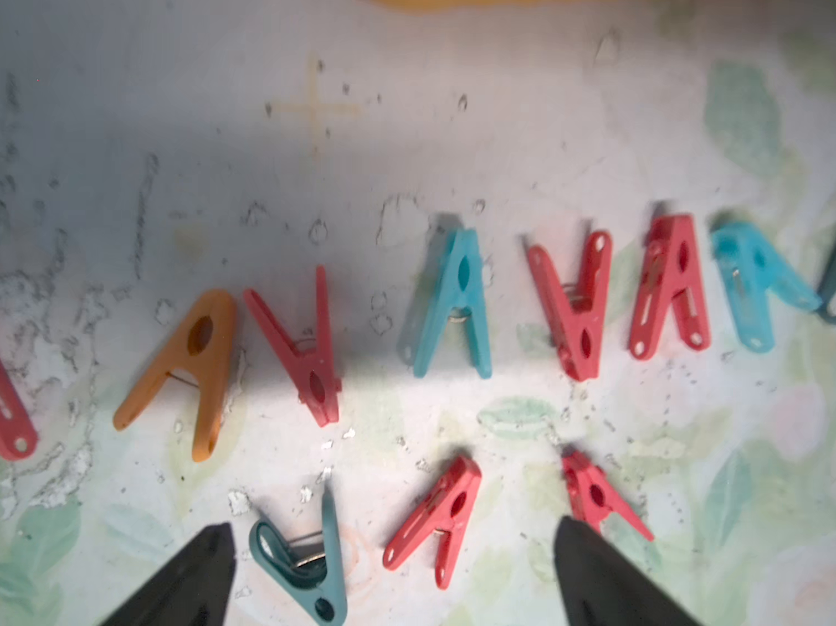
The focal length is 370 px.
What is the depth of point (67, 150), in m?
0.125
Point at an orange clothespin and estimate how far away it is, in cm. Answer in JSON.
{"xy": [196, 350], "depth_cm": 13.2}
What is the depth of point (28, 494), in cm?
14.4
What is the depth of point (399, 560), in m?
0.161
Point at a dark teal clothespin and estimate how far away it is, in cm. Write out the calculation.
Pixel: (311, 578)
Opposite edges: (262, 568), (341, 556)
Size in pixels = √((341 - 262)² + (568 - 556)²) = 80 px
Physical size ≈ 3.3 cm
Depth = focal length × physical size / size in pixels = 370 × 3.3 / 80 = 15.3 cm
